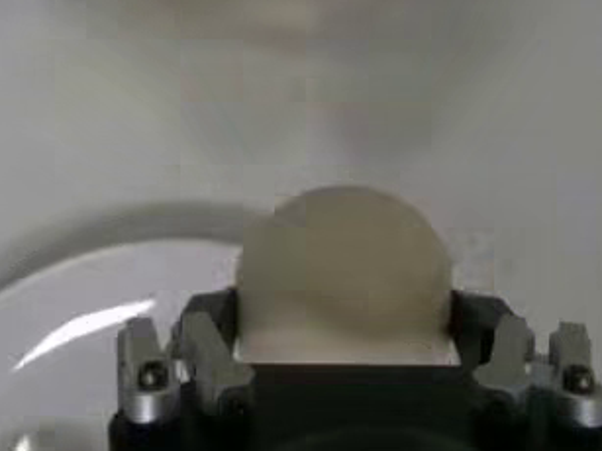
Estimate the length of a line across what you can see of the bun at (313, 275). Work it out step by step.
True span ≈ 7.4 cm
Opposite edges: (238, 275), (451, 275)
Span in the image = 451 − 238 = 213 px
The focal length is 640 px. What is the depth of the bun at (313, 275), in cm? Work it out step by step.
Depth = focal length × true span ÷ span in the image = 640 × 7.4 ÷ 213 = 22.2 cm
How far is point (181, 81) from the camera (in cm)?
41.2
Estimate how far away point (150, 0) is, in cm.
41.9
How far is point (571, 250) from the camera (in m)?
0.453
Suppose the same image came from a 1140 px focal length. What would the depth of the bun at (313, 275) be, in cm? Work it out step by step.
Depth = focal length × true span ÷ span in the image = 1140 × 7.4 ÷ 213 = 39.6 cm
